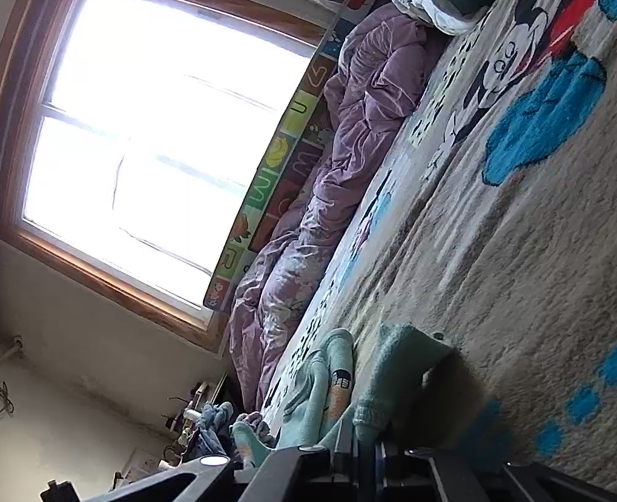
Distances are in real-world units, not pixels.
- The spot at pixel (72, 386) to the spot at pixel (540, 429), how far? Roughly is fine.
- Approximately 291 centimetres.
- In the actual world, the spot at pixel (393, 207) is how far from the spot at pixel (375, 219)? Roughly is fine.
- Around 14 centimetres.
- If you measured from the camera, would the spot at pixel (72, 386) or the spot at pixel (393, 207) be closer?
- It looks like the spot at pixel (393, 207) is nearer.
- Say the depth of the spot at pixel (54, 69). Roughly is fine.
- The depth is 195 centimetres.
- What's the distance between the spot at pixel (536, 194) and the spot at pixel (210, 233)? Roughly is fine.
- Approximately 197 centimetres.
